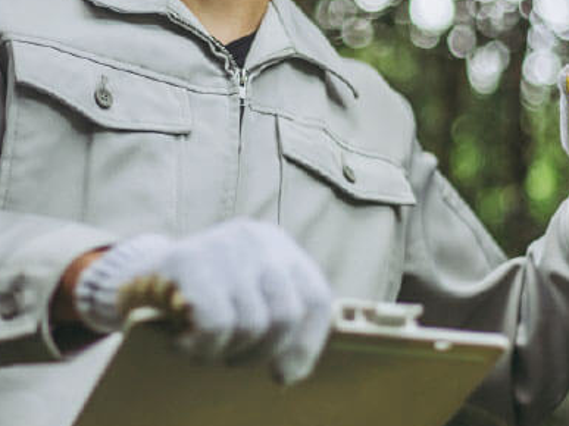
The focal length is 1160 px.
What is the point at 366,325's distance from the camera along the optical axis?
1.28m

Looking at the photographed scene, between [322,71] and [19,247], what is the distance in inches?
41.5

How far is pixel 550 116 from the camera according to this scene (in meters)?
9.06

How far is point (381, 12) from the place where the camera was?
7.98m

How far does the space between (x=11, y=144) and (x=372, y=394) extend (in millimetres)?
812

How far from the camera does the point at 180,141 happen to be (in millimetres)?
2067

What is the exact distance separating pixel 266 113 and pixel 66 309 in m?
0.87

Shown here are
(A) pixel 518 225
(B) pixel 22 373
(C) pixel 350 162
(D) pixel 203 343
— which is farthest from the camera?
(A) pixel 518 225

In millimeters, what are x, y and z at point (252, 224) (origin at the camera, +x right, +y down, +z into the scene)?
(-34, 12, 1229)

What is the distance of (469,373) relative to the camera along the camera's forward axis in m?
1.45

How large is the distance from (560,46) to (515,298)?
5.66 m

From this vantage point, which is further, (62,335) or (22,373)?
(22,373)

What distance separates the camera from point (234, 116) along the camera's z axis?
2142mm

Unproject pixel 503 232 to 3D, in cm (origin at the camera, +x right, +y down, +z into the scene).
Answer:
(146, 13, 778)

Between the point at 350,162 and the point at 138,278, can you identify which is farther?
the point at 350,162

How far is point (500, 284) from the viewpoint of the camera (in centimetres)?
244

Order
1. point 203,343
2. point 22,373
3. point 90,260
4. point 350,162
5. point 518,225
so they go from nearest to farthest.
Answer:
point 203,343 → point 90,260 → point 22,373 → point 350,162 → point 518,225

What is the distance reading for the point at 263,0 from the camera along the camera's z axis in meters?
2.41

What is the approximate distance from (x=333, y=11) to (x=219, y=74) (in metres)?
6.13

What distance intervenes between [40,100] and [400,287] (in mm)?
905

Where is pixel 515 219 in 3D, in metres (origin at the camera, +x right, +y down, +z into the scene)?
(1.54, 0.04, 7.78)

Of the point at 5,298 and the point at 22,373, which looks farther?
the point at 22,373

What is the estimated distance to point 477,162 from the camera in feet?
30.3
